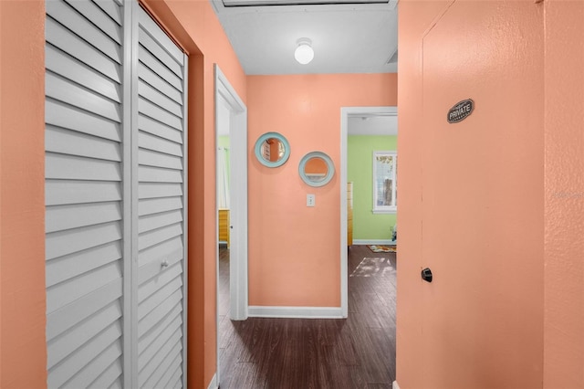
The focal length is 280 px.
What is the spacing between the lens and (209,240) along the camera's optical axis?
165cm

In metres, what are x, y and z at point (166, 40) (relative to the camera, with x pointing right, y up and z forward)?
(-0.57, 0.70, 1.26)

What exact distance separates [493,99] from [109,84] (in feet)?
3.96

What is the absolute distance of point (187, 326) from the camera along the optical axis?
1543 mm

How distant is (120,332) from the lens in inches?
37.7

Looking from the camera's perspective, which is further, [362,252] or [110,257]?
[362,252]

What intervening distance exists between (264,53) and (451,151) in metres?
1.76

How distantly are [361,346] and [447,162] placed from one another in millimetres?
1752

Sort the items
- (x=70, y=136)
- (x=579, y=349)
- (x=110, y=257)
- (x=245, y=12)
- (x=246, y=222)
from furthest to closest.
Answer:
(x=246, y=222)
(x=245, y=12)
(x=110, y=257)
(x=70, y=136)
(x=579, y=349)

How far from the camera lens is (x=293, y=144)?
272cm

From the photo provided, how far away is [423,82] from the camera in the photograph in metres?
1.30

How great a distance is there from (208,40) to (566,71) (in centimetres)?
164

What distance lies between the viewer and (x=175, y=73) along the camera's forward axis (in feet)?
4.47

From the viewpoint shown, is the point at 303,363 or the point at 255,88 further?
the point at 255,88

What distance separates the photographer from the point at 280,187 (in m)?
2.74

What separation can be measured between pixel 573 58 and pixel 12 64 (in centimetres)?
101

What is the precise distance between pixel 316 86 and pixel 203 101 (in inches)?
57.6

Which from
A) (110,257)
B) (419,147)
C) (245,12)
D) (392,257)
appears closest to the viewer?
(110,257)

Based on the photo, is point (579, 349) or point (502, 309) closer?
point (579, 349)

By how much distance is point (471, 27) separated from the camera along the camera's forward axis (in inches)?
37.3

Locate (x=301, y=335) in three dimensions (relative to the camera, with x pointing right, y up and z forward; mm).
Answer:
(83, -1220, 2393)

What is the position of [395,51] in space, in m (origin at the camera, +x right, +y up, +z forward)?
(0.84, 1.15, 2.24)

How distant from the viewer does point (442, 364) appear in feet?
3.77
